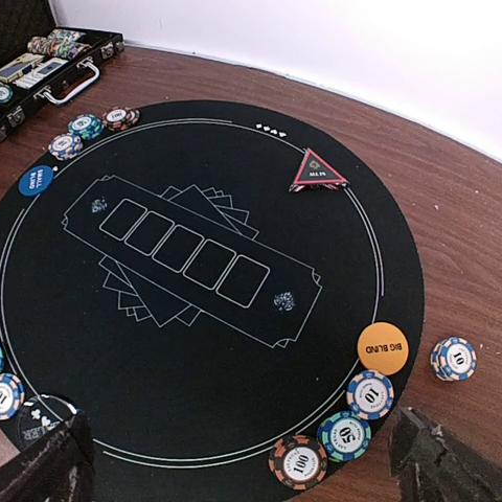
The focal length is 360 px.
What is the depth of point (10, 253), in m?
0.330
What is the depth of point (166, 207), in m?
0.365
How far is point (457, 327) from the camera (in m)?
0.299
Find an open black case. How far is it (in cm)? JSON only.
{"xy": [26, 63], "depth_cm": 51.5}
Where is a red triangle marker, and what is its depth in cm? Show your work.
Position in the image: (318, 170)
Opposite edges: (298, 169), (341, 187)
Size in pixels = √((341 - 298)² + (187 - 169)²) = 47 px
Actual size ≈ 5.2 cm
Distance = focal length · actual size / size in pixels = 360 · 5.2 / 47 = 39.8 cm
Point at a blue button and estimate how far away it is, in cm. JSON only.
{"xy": [33, 181], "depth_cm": 38.0}
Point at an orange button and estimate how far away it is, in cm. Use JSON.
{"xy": [381, 348], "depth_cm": 28.3}
